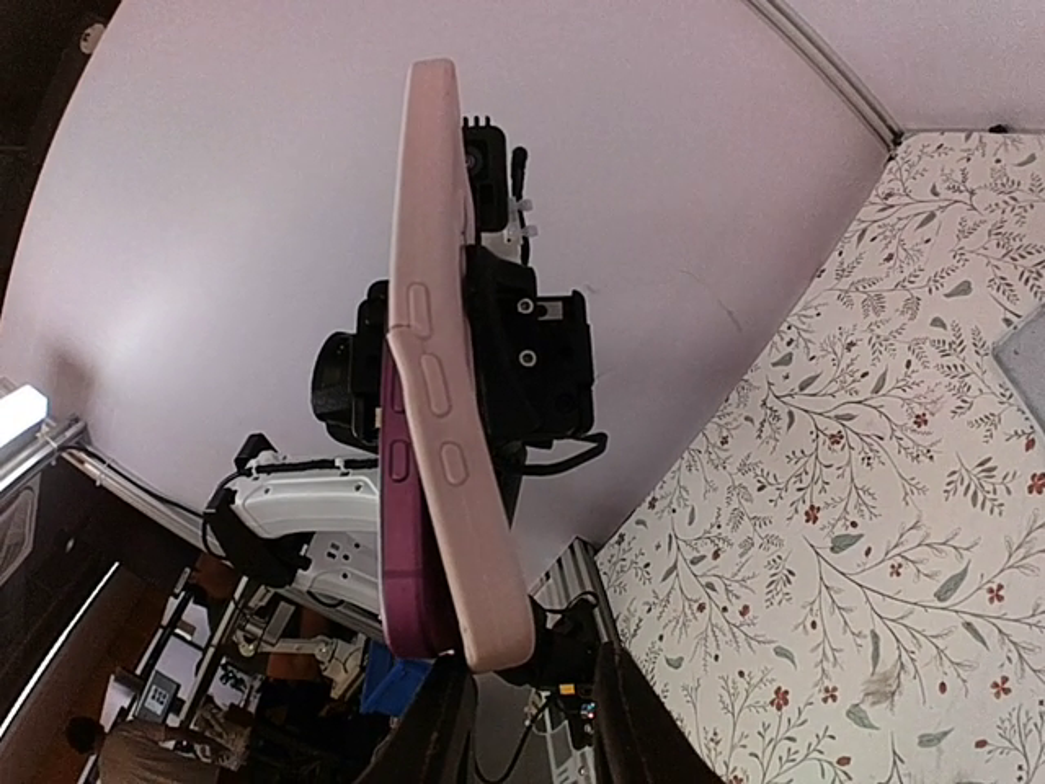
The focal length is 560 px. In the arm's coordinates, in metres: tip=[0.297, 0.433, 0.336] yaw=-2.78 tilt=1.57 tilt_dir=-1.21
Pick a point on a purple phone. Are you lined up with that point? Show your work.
Purple phone: at (394, 523)
Where the gripper would land if lowered vertically: (532, 674)
Offset right in the picture ≈ 0.012 m (measured in the arm's xy plane; from this camera angle, the point appears left of the landing spot)
Offset up in the picture ≈ 0.007 m
Picture right, in the arm's axes = (cos(yaw), sin(yaw)) = (cos(-2.78), sin(-2.78)) = (-0.935, -0.354)
Picture up, in the arm's axes = (-sin(yaw), cos(yaw)) = (0.354, -0.935)
Move = offset right × picture right + offset up × picture up = 0.012 × (-0.935, -0.354) + 0.007 × (0.354, -0.935) = (-0.009, -0.011) m
Goal = tip + move = (0.297, 0.433) + (-0.009, -0.011) = (0.288, 0.422) m
Distance to move = √((-0.009)² + (-0.011)²) = 0.014 m
Lined up (within 0.02 m)? 0.014 < 0.02, so yes
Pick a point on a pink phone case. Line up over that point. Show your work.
Pink phone case: at (444, 294)
Where the gripper would land if lowered vertically: (532, 674)
Offset right in the picture ≈ 0.039 m (measured in the arm's xy plane; from this camera angle, the point appears left of the landing spot)
Offset up in the picture ≈ 0.039 m
Picture right, in the arm's axes = (cos(yaw), sin(yaw)) = (cos(-2.78), sin(-2.78)) = (-0.935, -0.354)
Picture up, in the arm's axes = (-sin(yaw), cos(yaw)) = (0.354, -0.935)
Move = offset right × picture right + offset up × picture up = 0.039 × (-0.935, -0.354) + 0.039 × (0.354, -0.935) = (-0.023, -0.050) m
Goal = tip + move = (0.297, 0.433) + (-0.023, -0.050) = (0.274, 0.383) m
Distance to move = √((-0.023)² + (-0.050)²) = 0.055 m
Lined up before the move (within 0.02 m)? 0.055 ≥ 0.02, so no
